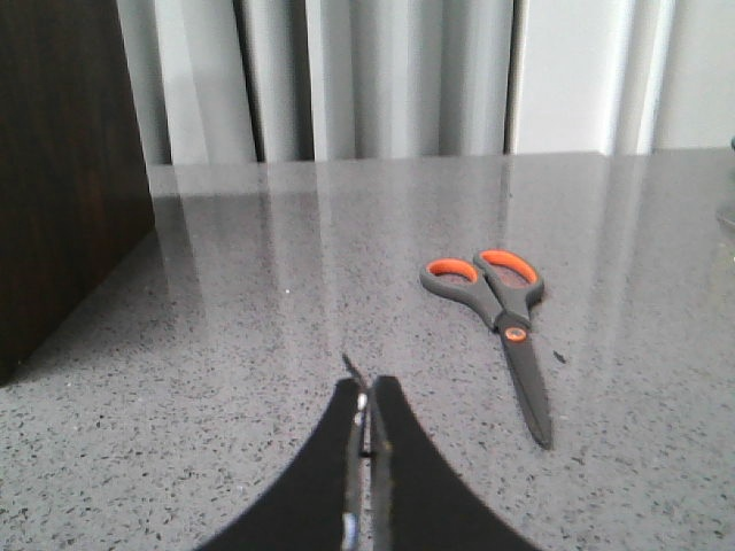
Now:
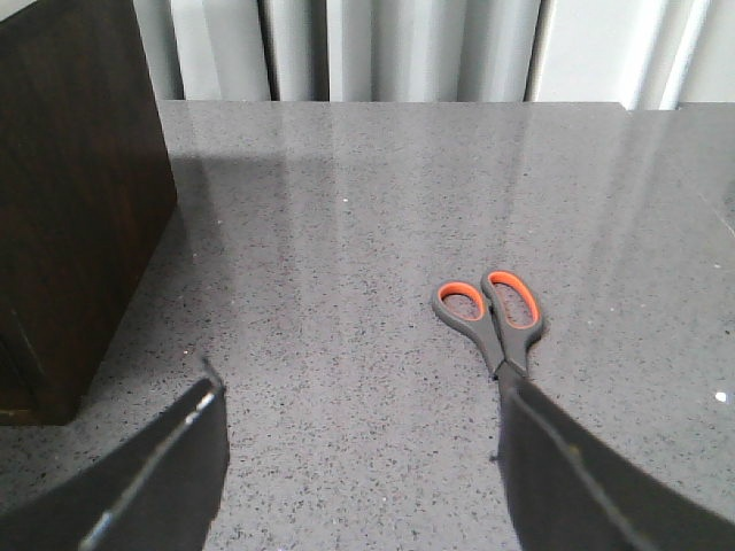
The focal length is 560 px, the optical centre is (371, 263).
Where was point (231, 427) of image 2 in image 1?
[190, 383]
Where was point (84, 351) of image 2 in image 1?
[28, 313]
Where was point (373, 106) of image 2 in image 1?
[357, 161]
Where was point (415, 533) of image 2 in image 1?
hidden
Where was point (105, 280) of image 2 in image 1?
[62, 250]
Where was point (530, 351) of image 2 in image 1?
[532, 310]
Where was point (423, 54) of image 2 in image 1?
[402, 112]
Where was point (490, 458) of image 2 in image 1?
[496, 395]
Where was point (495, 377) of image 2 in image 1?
[495, 328]
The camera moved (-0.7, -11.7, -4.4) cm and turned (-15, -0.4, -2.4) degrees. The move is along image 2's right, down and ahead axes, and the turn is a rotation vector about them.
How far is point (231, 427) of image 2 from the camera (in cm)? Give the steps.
In image 1: (190, 383)
Lens distortion: small
Without the rotation = (190, 383) rotated by (15, 0.4, 2.4) degrees = (196, 227)
Disparity in y = 227 - 427 = -200 px
Pixels from centre = 227 - 263 = -36 px
Depth = (focal length · move down - pixels from centre · move ahead) / disparity = (560 · (-11.7) - (-36) · (-4.4)) / (-200) = (-6552 - 158.4) / (-200) = -6710.4 / (-200) = 33.6 cm
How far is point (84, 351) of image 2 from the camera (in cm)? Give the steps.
In image 1: (28, 313)
Lens distortion: small
Without the rotation = (28, 313) rotated by (15, 0.4, 2.4) degrees = (30, 151)
Disparity in y = 151 - 351 = -200 px
Pixels from centre = 151 - 263 = -112 px
Depth = (focal length · move down - pixels from centre · move ahead) / disparity = (560 · (-11.7) - (-112) · (-4.4)) / (-200) = (-6552 - 492.8) / (-200) = -7044.8 / (-200) = 35.2 cm
